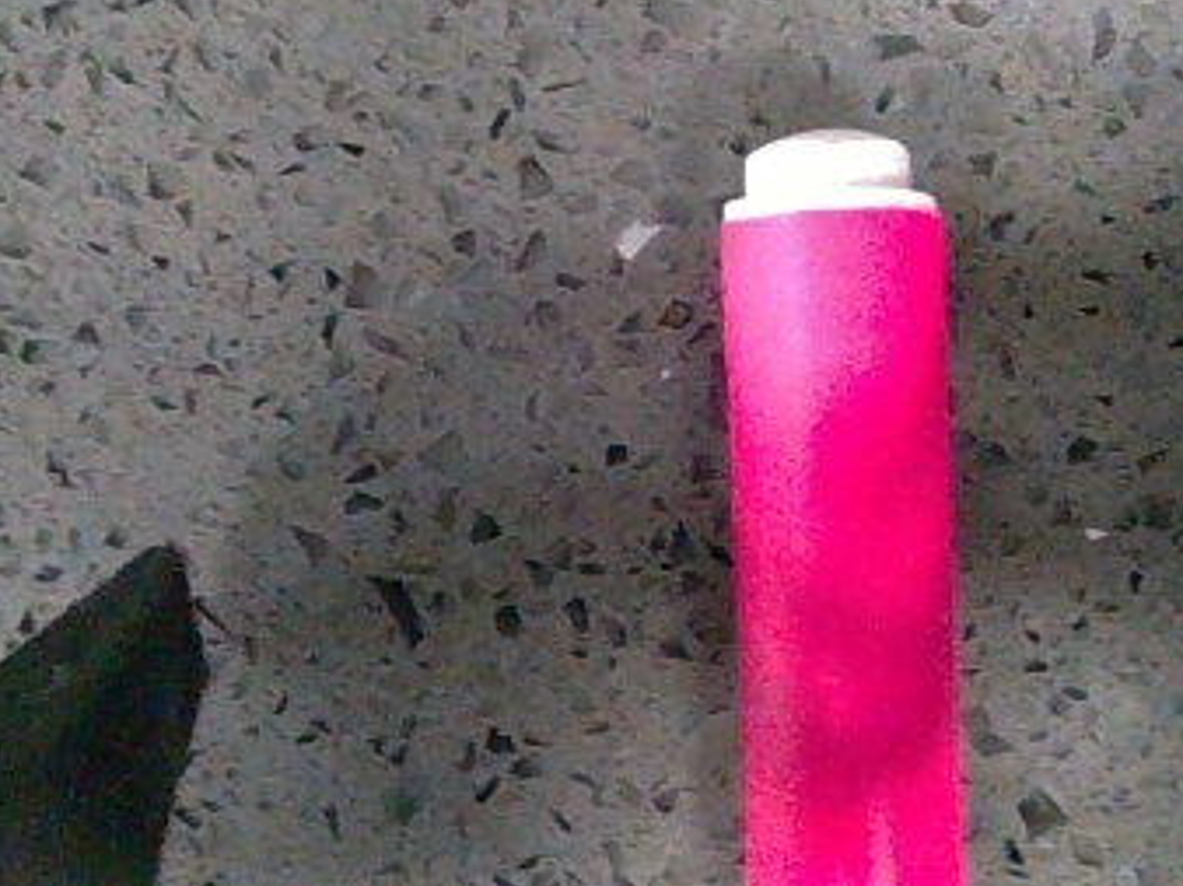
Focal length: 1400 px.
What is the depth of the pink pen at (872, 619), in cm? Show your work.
Physical span ≈ 1.4 cm
Opposite edges: (736, 624), (952, 617)
Span in pixels = √((952 - 736)² + (624 - 617)²) = 216 px
Depth = focal length · physical span / span in pixels = 1400 · 1.4 / 216 = 9.1 cm
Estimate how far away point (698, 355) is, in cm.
10.3
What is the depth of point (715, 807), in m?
0.102
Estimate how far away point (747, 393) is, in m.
0.094
